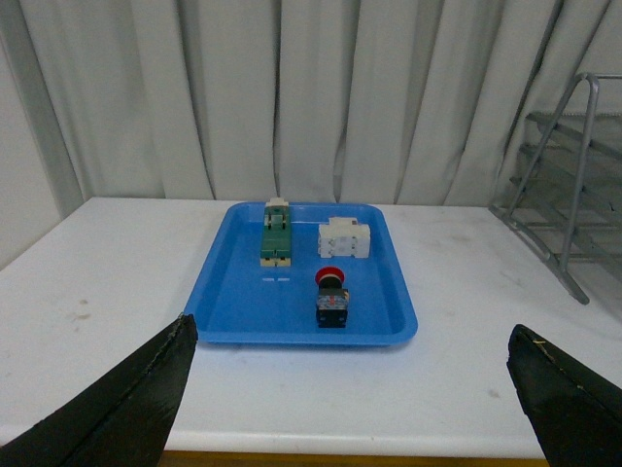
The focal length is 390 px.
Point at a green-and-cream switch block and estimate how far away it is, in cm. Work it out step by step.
Pixel: (277, 234)
Opposite edges: (262, 233), (291, 233)
Size in pixels = 291 - 262 = 29 px
Actual size: about 4.2 cm
Distance = focal length * actual size / size in pixels = 390 * 4.2 / 29 = 56.5 cm
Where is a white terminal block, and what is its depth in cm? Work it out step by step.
Pixel: (345, 238)
Opposite edges: (319, 237), (369, 237)
Size in pixels = 369 - 319 = 50 px
Actual size: about 7.5 cm
Distance = focal length * actual size / size in pixels = 390 * 7.5 / 50 = 58.5 cm
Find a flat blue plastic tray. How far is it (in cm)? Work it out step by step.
Pixel: (244, 293)
Opposite edges: (200, 272), (402, 276)
Size in pixels = sqrt((402 - 200)^2 + (276 - 272)^2) = 202 px
Actual size: about 25.8 cm
Distance = focal length * actual size / size in pixels = 390 * 25.8 / 202 = 49.8 cm
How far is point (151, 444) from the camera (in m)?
0.08
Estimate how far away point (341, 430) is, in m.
0.35
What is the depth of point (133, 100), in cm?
63.1
